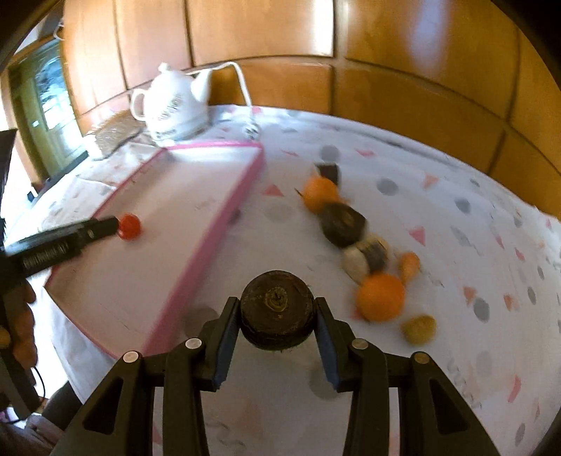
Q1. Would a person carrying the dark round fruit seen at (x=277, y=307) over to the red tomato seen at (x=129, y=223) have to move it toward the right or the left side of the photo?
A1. Left.

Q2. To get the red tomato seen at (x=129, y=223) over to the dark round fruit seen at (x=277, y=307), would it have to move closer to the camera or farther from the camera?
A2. Closer.

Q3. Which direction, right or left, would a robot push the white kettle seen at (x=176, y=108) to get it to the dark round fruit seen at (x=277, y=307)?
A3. Right.

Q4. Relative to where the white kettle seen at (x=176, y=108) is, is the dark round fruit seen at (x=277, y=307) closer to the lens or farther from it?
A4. Closer.

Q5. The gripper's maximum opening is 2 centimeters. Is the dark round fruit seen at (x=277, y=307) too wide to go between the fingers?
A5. Yes.

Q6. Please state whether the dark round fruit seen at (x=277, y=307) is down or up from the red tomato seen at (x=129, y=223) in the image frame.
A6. Down.

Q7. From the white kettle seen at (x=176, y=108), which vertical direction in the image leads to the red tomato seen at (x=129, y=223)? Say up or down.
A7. Down.

